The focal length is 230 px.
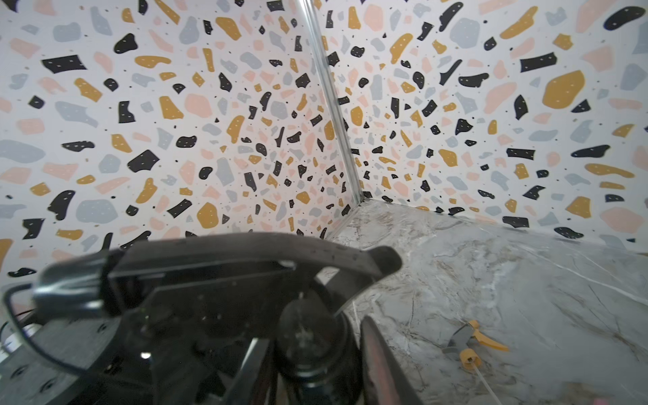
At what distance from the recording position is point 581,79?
42.0cm

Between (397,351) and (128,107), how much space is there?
2.446ft

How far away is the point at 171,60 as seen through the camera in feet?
1.69

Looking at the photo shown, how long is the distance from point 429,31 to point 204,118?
579 mm

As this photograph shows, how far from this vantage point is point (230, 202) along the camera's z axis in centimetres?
65.0

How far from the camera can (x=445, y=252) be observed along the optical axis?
62.9cm

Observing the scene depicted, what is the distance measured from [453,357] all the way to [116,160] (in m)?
0.78

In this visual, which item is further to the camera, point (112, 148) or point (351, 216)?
point (351, 216)

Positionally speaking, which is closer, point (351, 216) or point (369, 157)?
point (369, 157)

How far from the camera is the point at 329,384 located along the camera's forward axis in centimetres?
6.9

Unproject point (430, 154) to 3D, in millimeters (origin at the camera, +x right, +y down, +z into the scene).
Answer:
(340, -132, 692)

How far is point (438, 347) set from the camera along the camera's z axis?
0.46 m

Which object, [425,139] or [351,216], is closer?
[425,139]

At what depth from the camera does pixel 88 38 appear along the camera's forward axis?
42.9 cm

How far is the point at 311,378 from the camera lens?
0.228 ft

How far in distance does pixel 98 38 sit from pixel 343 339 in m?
0.66

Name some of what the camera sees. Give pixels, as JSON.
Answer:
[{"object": "black nozzle", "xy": [316, 338]}]

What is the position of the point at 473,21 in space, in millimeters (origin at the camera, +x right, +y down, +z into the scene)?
(323, -350, 474)
